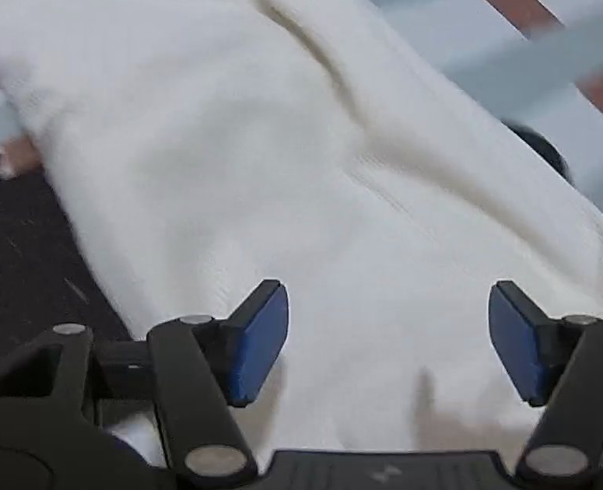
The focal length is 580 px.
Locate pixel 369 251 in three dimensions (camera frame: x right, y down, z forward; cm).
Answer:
(3.4, 0.3, 28.9)

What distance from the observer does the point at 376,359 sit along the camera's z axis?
26.9cm

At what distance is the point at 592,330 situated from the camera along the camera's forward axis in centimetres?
9.3

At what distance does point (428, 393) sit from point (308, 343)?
0.060 meters

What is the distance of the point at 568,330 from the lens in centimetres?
9.9

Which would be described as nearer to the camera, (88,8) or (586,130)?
(88,8)

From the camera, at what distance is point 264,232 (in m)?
0.277

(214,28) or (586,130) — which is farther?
(586,130)

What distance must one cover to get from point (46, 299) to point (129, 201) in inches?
2.51

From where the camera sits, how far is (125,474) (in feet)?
0.209

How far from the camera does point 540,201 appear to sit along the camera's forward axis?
306mm

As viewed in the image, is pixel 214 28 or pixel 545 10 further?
pixel 545 10

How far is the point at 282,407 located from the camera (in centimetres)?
25.0

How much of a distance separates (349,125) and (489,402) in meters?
0.161

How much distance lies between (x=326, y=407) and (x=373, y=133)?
14.4cm

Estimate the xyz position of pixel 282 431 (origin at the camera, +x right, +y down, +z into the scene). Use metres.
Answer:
(-0.010, 0.081, 0.244)

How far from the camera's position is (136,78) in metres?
0.282
